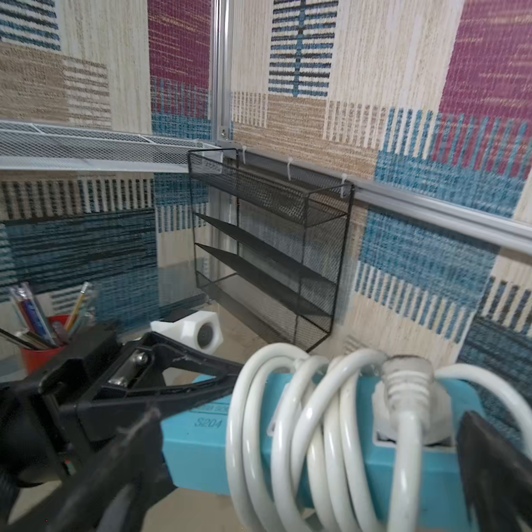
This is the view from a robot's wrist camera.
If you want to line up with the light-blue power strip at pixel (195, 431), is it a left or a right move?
Left
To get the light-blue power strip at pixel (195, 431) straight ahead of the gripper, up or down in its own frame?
Down
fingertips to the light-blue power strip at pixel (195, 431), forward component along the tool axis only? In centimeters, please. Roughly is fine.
3 centimeters
